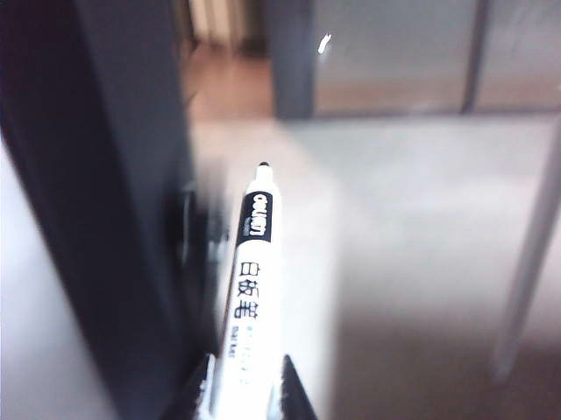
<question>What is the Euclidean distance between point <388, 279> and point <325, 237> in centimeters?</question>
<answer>About 33 cm, straight-line.</answer>
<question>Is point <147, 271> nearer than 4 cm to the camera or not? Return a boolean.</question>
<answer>false</answer>
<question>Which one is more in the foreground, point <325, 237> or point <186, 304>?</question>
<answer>Point <186, 304> is closer.</answer>
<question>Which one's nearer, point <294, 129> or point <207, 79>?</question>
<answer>Point <294, 129> is closer to the camera.</answer>
